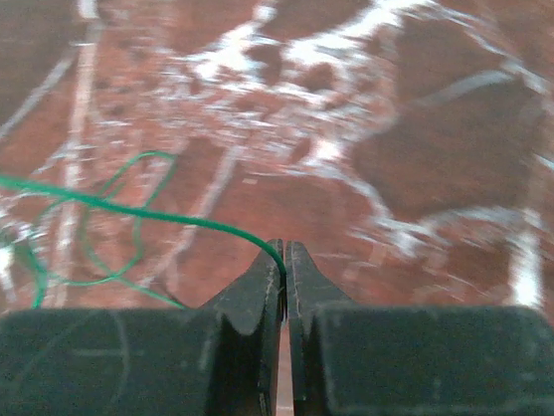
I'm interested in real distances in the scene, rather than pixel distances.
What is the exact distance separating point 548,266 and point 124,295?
23.1cm

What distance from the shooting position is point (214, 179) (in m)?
0.24

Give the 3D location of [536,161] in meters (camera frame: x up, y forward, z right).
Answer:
(0.022, 0.184, 0.126)

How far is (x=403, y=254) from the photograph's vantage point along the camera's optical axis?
19.6 cm

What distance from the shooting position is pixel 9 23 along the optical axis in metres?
0.33

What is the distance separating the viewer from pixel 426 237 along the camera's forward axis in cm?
19.4

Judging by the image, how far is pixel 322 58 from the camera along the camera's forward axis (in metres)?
0.23

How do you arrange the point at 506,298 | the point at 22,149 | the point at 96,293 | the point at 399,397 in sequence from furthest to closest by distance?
1. the point at 22,149
2. the point at 96,293
3. the point at 506,298
4. the point at 399,397

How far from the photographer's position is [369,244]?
0.20 m

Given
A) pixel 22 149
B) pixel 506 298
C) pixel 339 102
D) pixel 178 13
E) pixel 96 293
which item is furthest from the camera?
pixel 22 149

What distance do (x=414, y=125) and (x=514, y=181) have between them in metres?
0.06

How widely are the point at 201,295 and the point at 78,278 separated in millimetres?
203

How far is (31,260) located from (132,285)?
0.287 feet

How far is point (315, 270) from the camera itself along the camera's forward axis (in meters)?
0.11

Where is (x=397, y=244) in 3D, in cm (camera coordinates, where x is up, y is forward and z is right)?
(-1.9, 19.8, 6.2)

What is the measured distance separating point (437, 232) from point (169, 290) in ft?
0.51

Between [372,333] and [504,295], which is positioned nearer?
[372,333]

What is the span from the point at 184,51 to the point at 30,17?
0.16 meters

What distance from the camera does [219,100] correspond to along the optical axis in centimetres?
24.9

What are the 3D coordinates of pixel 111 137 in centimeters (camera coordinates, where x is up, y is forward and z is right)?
(4.8, 27.1, -11.4)

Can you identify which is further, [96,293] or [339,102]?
[96,293]

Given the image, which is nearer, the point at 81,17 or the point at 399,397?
the point at 399,397

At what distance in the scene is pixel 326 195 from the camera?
0.704ft
